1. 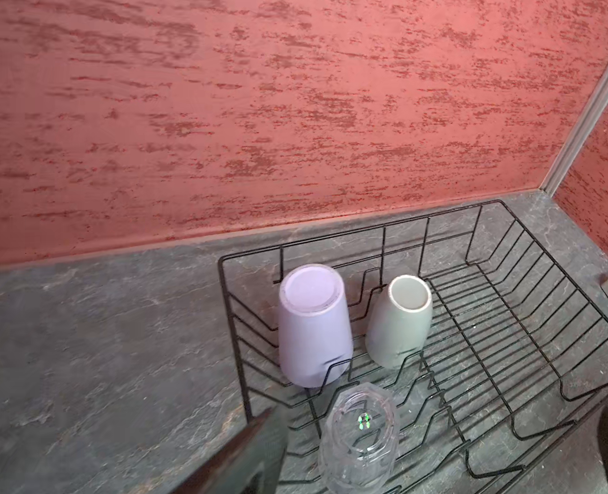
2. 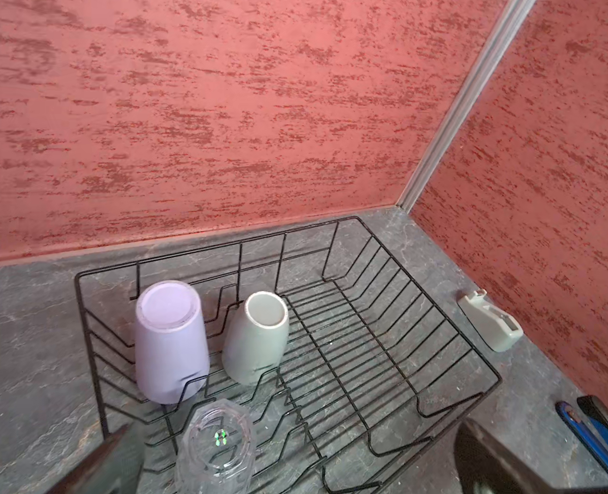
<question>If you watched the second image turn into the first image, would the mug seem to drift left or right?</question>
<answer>right</answer>
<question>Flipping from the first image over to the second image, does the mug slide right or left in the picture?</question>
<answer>left</answer>
